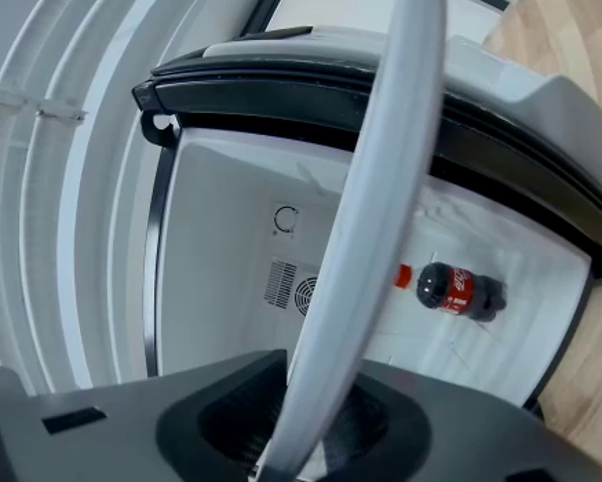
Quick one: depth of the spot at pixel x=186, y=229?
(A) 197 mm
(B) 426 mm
(A) 197 mm
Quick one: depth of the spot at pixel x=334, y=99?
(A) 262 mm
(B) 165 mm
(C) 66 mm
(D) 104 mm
(D) 104 mm
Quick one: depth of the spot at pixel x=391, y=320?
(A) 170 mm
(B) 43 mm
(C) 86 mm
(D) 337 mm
(D) 337 mm
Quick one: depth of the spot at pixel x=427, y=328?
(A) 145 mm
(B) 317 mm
(B) 317 mm
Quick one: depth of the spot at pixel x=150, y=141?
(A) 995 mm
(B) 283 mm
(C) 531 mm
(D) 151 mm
(D) 151 mm
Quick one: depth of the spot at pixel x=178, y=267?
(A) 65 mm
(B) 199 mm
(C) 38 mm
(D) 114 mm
(B) 199 mm
